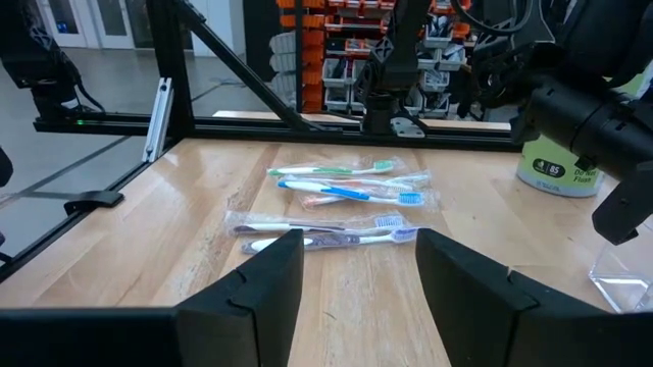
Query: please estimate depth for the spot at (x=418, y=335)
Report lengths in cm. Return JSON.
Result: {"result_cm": 25.0}
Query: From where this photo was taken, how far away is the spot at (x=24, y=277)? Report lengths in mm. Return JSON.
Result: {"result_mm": 291}
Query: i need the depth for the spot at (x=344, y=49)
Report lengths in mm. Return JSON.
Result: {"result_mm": 2249}
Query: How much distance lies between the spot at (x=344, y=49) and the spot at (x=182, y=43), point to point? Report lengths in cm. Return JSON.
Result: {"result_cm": 187.8}
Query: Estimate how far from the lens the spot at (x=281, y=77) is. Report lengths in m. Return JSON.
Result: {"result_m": 2.835}
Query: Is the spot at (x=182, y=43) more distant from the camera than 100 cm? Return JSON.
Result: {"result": false}
